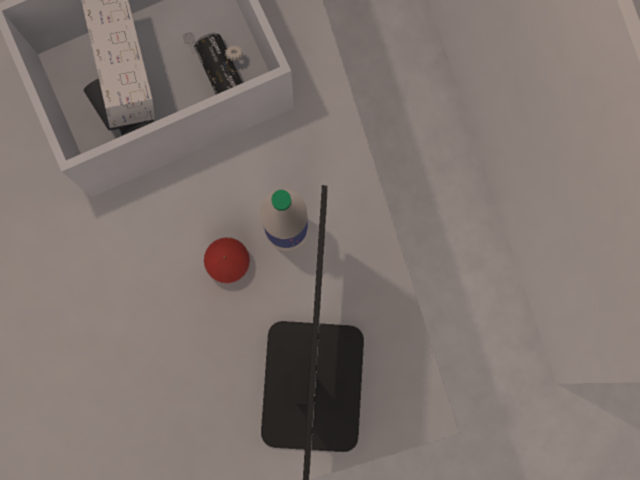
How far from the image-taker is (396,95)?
8.355 feet

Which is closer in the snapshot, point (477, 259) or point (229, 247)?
point (229, 247)

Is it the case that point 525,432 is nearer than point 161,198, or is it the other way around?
point 161,198

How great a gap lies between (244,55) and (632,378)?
3.038 feet

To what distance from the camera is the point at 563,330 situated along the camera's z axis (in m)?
2.231

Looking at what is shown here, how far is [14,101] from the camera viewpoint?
6.051 ft

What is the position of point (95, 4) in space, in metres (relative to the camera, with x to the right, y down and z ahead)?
(-0.372, -0.391, 1.674)

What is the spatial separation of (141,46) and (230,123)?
0.250 meters

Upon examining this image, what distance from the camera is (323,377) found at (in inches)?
69.48

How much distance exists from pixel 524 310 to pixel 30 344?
1.223m

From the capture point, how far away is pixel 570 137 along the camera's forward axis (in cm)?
179.4

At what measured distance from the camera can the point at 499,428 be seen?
7.967 ft

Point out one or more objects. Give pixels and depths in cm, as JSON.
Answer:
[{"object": "box", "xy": [118, 61], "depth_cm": 164.1}, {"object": "bottle", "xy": [284, 219], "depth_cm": 158.2}]

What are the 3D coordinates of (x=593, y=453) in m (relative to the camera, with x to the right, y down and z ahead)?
(0.656, 0.512, 2.421)

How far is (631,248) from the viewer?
165.4 centimetres

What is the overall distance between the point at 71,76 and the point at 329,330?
0.662 m

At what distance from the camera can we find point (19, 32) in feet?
5.701

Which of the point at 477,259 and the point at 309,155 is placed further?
the point at 477,259
